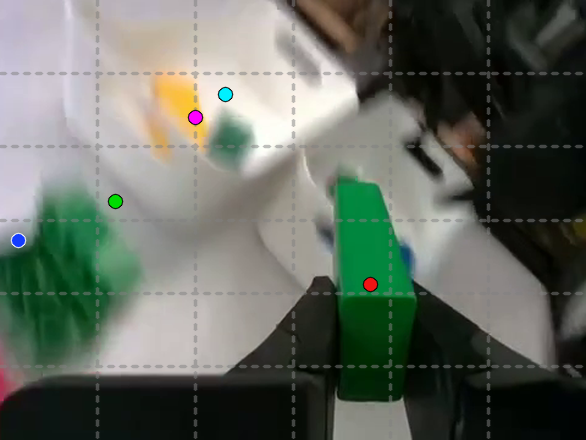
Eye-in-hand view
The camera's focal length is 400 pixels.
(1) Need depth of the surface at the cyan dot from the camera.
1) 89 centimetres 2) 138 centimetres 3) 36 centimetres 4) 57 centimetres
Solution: 3)
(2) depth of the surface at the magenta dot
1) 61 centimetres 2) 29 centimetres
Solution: 2)
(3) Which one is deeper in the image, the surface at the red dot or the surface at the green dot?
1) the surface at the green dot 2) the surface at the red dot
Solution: 1)
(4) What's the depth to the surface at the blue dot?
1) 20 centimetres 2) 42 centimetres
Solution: 1)
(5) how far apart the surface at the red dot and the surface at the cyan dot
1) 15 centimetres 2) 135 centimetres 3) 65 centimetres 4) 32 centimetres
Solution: 4)
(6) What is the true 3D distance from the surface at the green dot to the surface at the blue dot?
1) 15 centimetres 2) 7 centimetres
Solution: 2)
